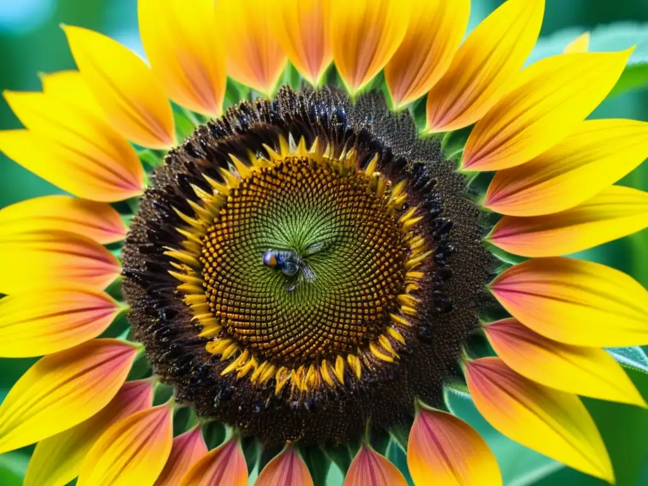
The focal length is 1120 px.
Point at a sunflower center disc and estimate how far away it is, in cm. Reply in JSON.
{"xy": [317, 258], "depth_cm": 34.3}
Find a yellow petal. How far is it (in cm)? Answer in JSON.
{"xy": [542, 109], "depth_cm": 33.5}
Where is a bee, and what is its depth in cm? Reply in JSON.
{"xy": [293, 264], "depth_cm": 33.7}
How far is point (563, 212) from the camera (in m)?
0.34
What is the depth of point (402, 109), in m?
0.36
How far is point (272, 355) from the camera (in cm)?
35.0
